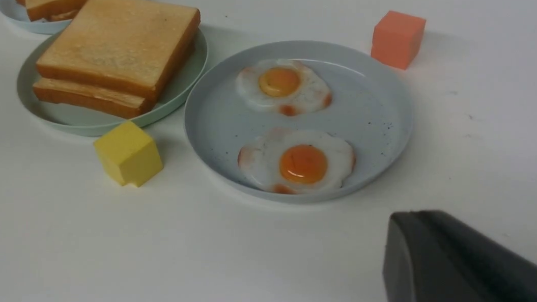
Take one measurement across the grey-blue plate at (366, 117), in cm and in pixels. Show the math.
True size: about 18.5 cm
Edges: (185, 121), (413, 121)
Size in pixels = 413 - 185 = 228 px
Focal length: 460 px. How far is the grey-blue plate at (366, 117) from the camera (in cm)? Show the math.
Distance from the camera = focal length * true size / size in pixels = 460 * 18.5 / 228 = 37.3 cm
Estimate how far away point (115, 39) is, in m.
0.44
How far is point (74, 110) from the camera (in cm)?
43.8
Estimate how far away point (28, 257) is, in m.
0.34
